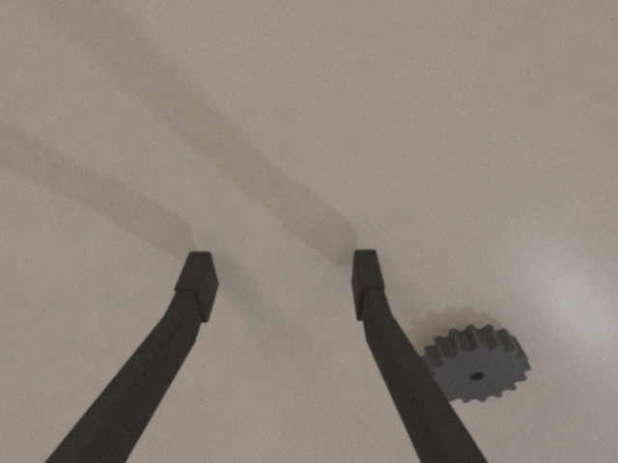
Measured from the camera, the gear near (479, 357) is 146 millimetres away.
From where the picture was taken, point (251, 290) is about 142 millimetres away.
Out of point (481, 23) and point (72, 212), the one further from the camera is point (72, 212).
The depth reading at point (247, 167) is 110 millimetres.
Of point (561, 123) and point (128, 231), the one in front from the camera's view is point (561, 123).
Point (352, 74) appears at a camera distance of 93 millimetres.
